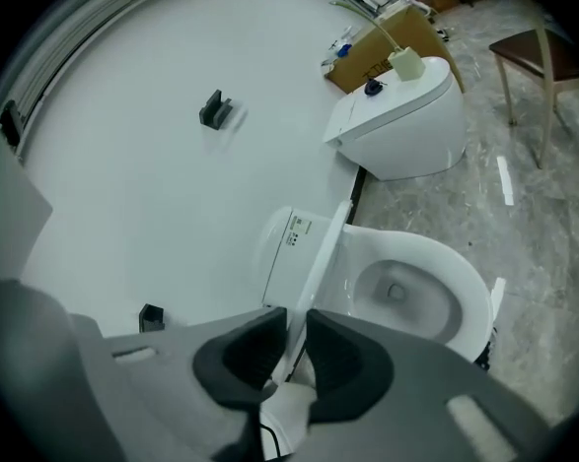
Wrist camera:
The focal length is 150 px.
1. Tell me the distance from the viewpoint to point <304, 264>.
Point <304, 264> sits about 54.8 centimeters away.
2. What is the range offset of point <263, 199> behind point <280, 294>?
By about 26.6 centimeters.
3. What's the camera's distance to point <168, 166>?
Close to 58.0 centimeters.
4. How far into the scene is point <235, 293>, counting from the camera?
76.8 centimeters, roughly.
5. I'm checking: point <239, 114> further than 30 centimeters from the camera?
yes
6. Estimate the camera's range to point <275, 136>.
Point <275, 136> sits about 77.3 centimeters away.
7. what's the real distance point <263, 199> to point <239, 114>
49.7 centimeters
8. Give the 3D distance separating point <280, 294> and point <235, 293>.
My estimate is 38.3 centimeters.
